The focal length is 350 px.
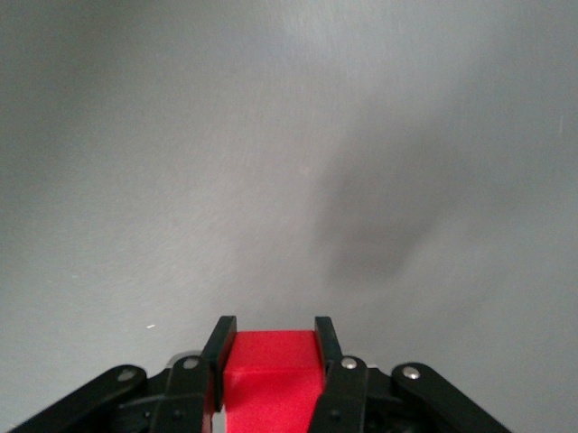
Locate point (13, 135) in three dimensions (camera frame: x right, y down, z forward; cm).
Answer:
(-18.2, -5.4, 22.7)

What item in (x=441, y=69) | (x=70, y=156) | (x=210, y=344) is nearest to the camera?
(x=210, y=344)

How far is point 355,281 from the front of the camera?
0.23 meters

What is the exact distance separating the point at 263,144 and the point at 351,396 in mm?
161

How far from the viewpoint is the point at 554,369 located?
0.23 meters

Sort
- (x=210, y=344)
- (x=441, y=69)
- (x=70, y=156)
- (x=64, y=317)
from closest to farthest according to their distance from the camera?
1. (x=210, y=344)
2. (x=441, y=69)
3. (x=70, y=156)
4. (x=64, y=317)

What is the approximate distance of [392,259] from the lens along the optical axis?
0.745 ft

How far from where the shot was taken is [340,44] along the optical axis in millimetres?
207

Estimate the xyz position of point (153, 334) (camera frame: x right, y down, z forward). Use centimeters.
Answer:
(-9.7, 8.2, 24.6)

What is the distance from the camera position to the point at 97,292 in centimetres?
24.3

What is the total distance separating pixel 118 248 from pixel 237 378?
15.8 cm

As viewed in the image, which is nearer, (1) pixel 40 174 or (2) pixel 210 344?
(2) pixel 210 344

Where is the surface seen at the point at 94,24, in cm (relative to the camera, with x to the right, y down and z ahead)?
(-12.1, -11.9, 21.3)

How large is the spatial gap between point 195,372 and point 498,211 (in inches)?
7.88

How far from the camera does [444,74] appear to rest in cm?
20.6

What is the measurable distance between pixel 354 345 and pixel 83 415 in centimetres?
18.0

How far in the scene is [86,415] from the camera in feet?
0.30

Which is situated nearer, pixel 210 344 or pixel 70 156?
pixel 210 344

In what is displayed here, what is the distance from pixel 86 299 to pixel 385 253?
209 mm

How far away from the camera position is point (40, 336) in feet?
0.82

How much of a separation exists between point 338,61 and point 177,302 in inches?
7.43

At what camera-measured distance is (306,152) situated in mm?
219
